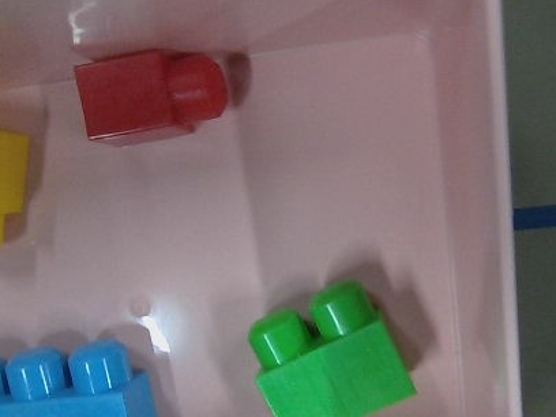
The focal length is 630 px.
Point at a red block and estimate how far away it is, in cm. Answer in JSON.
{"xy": [142, 96], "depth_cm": 25.7}
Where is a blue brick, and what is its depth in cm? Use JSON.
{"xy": [42, 413], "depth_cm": 29.3}
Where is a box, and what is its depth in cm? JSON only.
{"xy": [353, 161], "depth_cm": 29.2}
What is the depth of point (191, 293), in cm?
31.0
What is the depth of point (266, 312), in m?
0.309
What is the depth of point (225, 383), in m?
0.319
